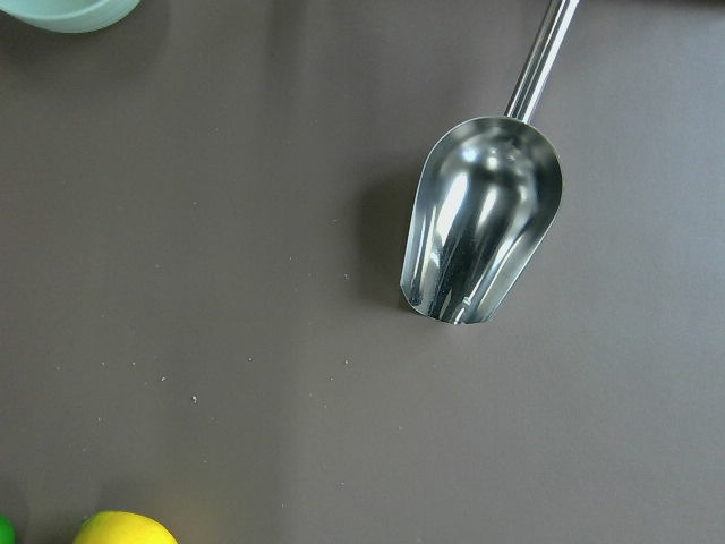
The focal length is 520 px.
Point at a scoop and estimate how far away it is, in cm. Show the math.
Pixel: (489, 186)
Endpoints: (437, 142), (561, 173)
Size in the image = √((561 - 437)² + (173 - 142)²) = 128 px
True size ≈ 8.8 cm
Depth = focal length · true size / size in the image = 520 · 8.8 / 128 = 35.8 cm
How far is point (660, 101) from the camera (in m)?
0.412
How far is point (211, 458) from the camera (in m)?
0.381
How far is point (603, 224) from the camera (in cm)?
40.3
